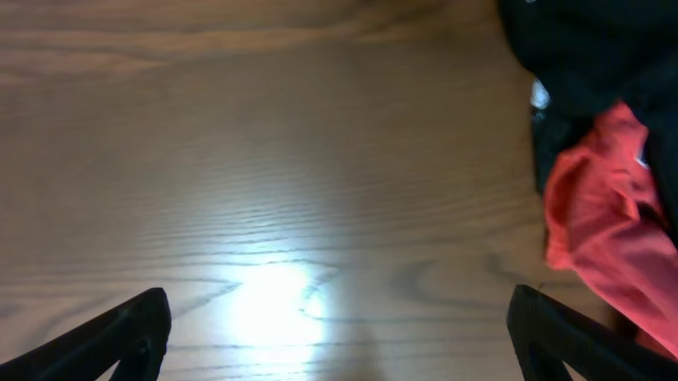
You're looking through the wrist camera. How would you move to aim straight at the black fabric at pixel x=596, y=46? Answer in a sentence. Move 17.7 cm right and 6.4 cm up.
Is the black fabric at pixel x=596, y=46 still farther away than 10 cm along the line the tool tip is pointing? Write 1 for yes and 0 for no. 1
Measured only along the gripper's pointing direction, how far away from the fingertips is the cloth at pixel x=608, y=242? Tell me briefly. About 12.9 cm, forward only.
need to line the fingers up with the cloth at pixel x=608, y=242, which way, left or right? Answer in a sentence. I'd say right.
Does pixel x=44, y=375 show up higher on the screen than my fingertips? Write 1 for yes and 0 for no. 0.
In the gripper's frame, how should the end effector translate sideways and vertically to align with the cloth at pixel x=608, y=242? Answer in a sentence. It's 18.9 cm right and 6.1 cm down in the gripper's frame.
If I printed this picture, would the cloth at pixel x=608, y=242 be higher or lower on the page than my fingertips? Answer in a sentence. The cloth at pixel x=608, y=242 is higher in the picture.
